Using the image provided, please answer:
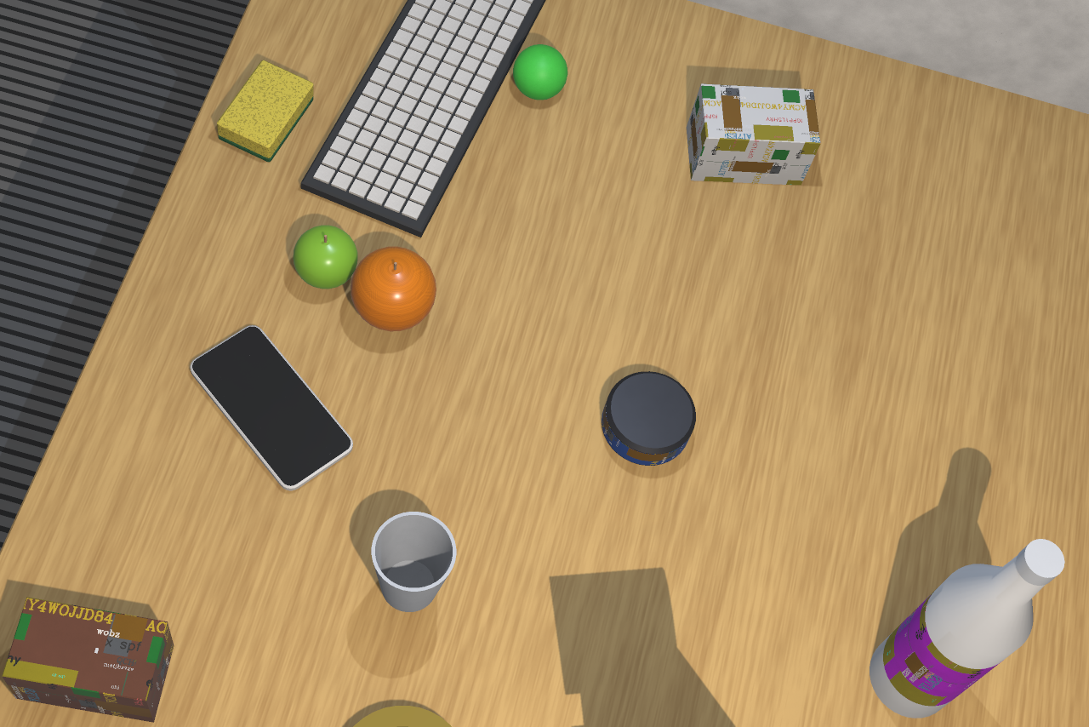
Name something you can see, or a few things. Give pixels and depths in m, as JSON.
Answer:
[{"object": "cup", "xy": [413, 559], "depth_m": 1.415}, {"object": "bottle", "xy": [961, 632], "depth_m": 1.244}]

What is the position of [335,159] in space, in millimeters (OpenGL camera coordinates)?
(-207, 202, -1584)

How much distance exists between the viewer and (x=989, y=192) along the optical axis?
1.686m

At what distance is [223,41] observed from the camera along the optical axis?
2497 millimetres

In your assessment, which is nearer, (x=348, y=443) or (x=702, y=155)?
(x=348, y=443)

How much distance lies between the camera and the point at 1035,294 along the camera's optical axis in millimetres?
1633

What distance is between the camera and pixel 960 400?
1.565 metres

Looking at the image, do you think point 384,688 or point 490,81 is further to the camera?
point 490,81

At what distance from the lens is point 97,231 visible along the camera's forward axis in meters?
2.315

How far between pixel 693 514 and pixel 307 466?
356 mm

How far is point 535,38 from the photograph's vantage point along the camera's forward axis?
5.598 feet

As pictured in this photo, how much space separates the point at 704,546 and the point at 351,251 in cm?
42.9

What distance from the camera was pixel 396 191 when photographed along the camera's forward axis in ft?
5.170

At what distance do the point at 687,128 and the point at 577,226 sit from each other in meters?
0.172

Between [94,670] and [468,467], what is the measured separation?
0.379m

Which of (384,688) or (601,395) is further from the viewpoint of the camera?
(601,395)

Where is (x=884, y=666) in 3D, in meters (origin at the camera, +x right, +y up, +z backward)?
(0.295, -0.263, -1.386)

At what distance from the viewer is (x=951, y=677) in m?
1.303
